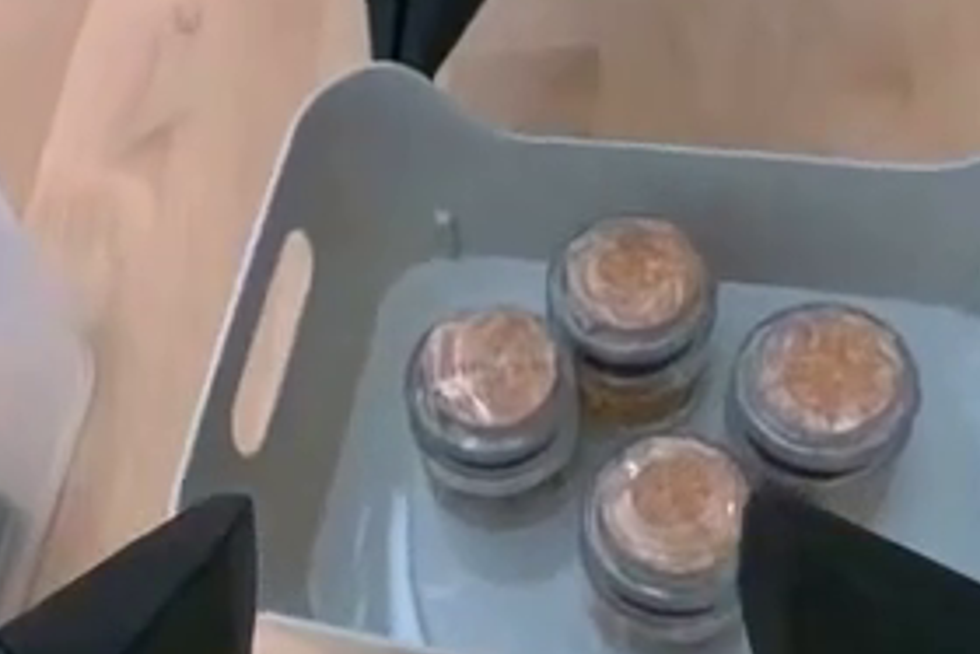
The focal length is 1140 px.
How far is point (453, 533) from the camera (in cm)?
30.1
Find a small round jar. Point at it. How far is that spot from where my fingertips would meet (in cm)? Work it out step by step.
Where the fingertips would meet: at (492, 562), depth ≈ 11.0 cm
Small round jar: at (631, 281), depth ≈ 26.3 cm
Forward = object depth − fingertip depth = 26.3 − 11.0 = 15.3 cm
Right of the fingertips ≈ 4.6 cm
Down from the fingertips ≈ -3.8 cm
Straight-line distance = √(forward² + right² + down²) = √(15.3² + 4.6² + (-3.8)²) = 16.4 cm
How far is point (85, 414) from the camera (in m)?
0.341
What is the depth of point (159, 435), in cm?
33.3
